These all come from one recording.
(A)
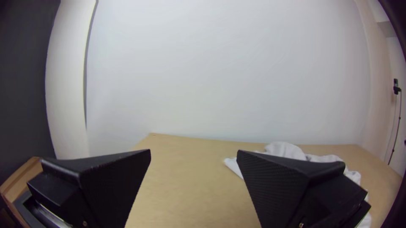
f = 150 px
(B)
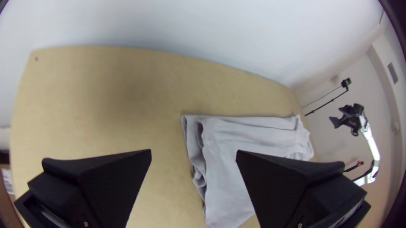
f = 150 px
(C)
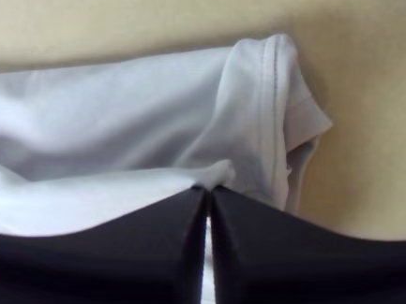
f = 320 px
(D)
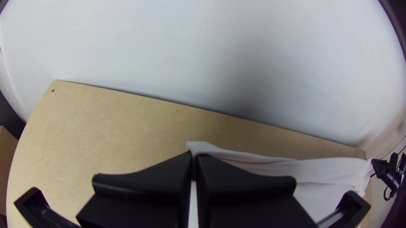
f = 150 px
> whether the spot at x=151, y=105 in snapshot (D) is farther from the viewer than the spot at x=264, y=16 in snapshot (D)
Yep
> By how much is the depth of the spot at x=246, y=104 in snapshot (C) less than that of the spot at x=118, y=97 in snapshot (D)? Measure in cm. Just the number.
3.8
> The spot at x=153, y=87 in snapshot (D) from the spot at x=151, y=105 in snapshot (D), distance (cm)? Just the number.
3.0
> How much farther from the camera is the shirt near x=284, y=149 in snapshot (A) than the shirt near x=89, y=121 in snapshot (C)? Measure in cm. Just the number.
17.4
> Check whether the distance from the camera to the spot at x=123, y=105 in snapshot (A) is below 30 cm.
Nope
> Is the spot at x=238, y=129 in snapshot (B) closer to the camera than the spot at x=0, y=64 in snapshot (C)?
Nope
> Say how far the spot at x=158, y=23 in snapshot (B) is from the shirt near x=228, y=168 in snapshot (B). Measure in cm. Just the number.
29.3
